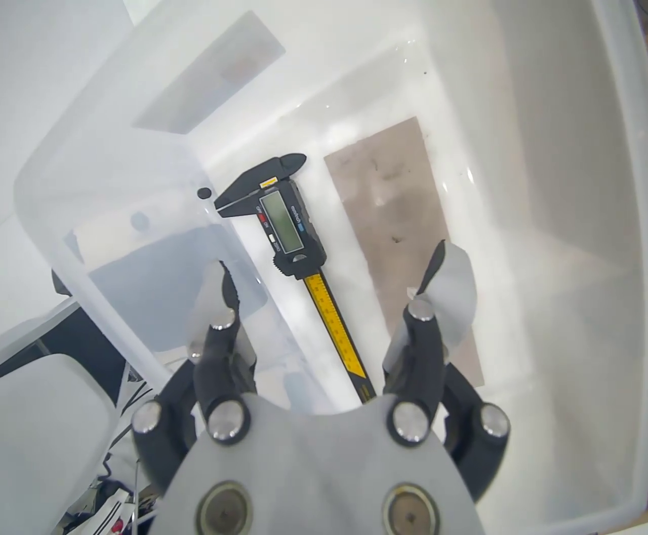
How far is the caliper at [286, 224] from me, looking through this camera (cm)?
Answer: 15.5cm.
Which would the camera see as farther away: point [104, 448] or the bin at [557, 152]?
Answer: Point [104, 448].
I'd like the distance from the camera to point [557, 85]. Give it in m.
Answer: 0.122m.
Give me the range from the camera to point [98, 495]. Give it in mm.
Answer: 1869mm.
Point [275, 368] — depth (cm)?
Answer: 19.2cm.
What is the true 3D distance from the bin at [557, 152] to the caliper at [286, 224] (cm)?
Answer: 16.8cm.
